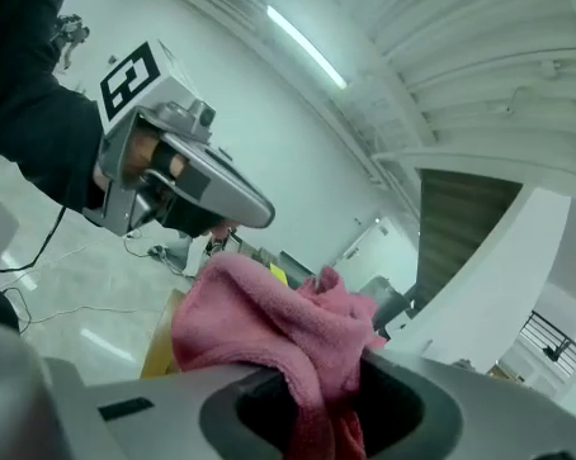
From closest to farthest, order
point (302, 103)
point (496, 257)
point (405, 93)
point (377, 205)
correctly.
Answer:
point (496, 257), point (405, 93), point (302, 103), point (377, 205)

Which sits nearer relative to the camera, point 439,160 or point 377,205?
point 439,160

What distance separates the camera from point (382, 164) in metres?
2.764

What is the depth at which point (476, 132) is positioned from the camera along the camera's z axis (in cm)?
113.3

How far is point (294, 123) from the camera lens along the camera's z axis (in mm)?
3065

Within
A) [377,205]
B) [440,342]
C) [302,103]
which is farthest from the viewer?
[377,205]

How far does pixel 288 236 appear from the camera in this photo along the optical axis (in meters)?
3.650

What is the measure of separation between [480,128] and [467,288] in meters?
1.420

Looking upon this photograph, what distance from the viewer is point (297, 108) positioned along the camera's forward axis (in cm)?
298.0

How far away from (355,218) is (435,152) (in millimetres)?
2225

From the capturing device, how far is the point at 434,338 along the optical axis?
0.964 metres

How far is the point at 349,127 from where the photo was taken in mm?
2977

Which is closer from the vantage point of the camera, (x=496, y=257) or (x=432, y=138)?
(x=496, y=257)

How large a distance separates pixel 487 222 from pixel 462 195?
16.70 inches

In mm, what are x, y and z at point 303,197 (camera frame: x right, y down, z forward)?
(274, -597, 3461)

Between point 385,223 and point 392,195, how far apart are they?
24.86 inches

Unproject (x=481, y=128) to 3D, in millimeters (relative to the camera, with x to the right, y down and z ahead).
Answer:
(1594, -963, 1057)

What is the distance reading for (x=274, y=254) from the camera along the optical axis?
3718 millimetres

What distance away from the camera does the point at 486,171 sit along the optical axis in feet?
3.541

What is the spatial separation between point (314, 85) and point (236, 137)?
152.3 centimetres

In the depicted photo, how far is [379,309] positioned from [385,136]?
2.492m

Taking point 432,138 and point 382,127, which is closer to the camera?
point 432,138

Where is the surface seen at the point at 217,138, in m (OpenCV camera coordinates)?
(-1.169, -1.474, 3.032)
